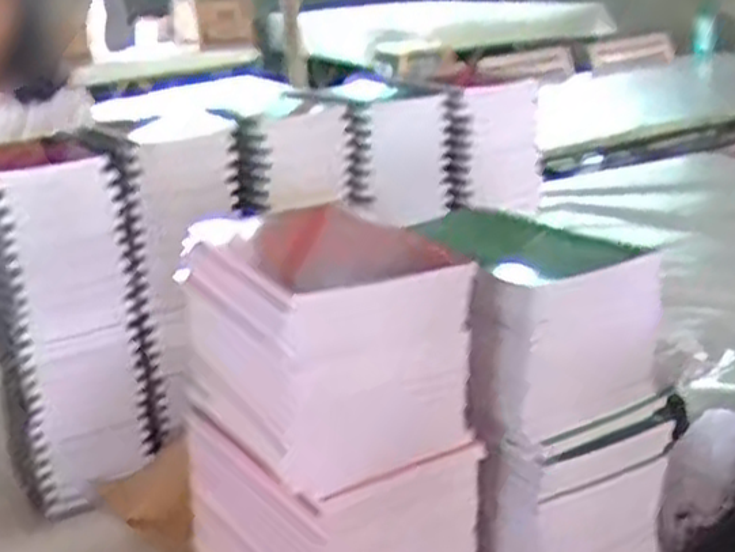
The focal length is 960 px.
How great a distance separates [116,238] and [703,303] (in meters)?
0.664

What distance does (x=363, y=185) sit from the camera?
31.75 inches

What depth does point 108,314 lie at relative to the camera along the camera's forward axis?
70.2cm

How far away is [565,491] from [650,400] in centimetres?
6.0

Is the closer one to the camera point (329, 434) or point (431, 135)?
point (329, 434)

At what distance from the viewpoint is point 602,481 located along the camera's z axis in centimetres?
45.3

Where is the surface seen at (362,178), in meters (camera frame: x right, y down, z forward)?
(-0.005, -0.081, 0.804)

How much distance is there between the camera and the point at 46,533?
681 mm

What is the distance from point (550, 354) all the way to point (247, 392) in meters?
0.135

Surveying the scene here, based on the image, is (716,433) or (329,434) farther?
(716,433)

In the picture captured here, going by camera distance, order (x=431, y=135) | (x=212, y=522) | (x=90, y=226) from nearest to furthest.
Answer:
(x=212, y=522) < (x=90, y=226) < (x=431, y=135)

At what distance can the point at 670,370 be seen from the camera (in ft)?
2.556

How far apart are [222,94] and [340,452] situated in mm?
2294

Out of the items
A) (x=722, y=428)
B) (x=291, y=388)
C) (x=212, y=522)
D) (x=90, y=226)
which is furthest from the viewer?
(x=90, y=226)

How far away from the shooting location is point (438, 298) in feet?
1.236

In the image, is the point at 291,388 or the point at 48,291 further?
the point at 48,291

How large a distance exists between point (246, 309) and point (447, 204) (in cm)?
48.0

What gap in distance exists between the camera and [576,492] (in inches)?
17.73

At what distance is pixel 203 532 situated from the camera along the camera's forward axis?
0.487 m

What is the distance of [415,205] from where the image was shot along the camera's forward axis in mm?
830

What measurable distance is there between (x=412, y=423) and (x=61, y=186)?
366 mm

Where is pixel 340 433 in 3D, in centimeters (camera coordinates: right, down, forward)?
(-1.1, 6.2, 37.8)

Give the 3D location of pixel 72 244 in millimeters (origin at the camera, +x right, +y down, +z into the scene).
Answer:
(-208, -23, 672)
